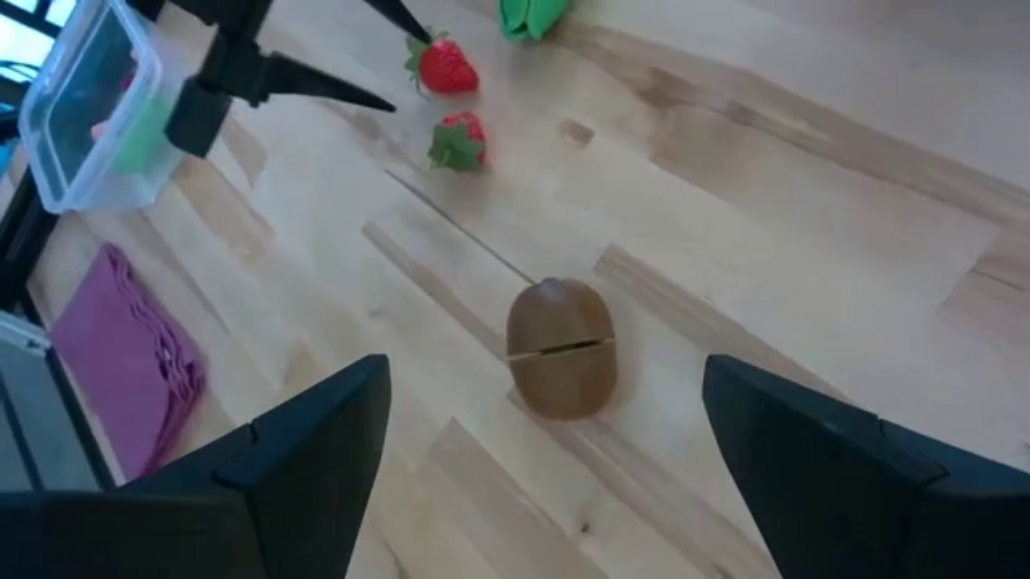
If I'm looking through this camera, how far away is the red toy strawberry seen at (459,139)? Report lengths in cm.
~29.2 centimetres

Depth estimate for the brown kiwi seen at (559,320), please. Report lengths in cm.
~23.0 centimetres

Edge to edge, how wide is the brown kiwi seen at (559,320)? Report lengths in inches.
~1.9 inches

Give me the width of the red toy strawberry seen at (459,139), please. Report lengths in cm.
~2.9 centimetres

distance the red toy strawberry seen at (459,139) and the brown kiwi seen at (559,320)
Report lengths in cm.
~12.6 centimetres

